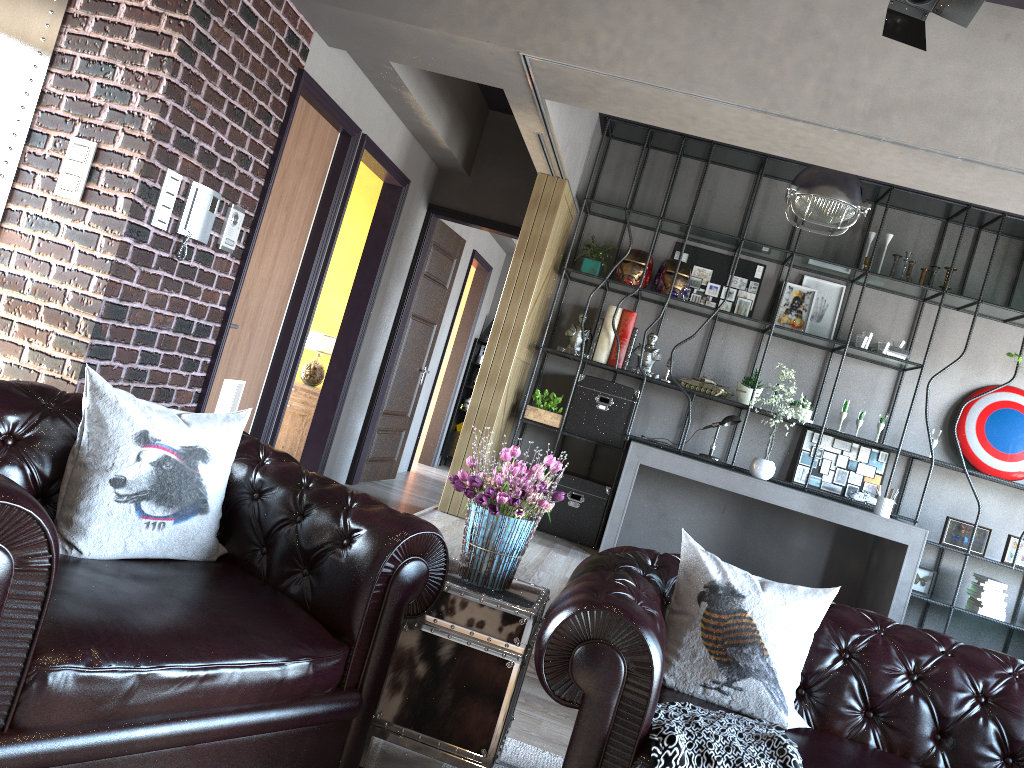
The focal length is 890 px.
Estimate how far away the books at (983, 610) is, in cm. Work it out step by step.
Edges: (965, 606), (1006, 612)
Actual span ≈ 30.4 cm
Span in the image = √((1006 − 965)² + (612 − 606)²) = 41 px
Depth = focal length × actual span / span in the image = 890 × 30.4 / 41 = 659.9 cm
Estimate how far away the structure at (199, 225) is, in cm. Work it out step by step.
Edges: (204, 185), (182, 260)
Actual span ≈ 37.4 cm
Span in the image = √((204 − 182)² + (260 − 185)²) = 78 px
Depth = focal length × actual span / span in the image = 890 × 37.4 / 78 = 426.7 cm
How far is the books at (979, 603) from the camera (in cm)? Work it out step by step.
Edges: (966, 602), (1004, 604)
Actual span ≈ 28.5 cm
Span in the image = √((1004 − 966)² + (604 − 602)²) = 38 px
Depth = focal length × actual span / span in the image = 890 × 28.5 / 38 = 667.5 cm
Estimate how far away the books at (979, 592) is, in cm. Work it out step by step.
Edges: (965, 592), (1006, 592)
Actual span ≈ 30.4 cm
Span in the image = 1006 − 965 = 41 px
Depth = focal length × actual span / span in the image = 890 × 30.4 / 41 = 659.9 cm
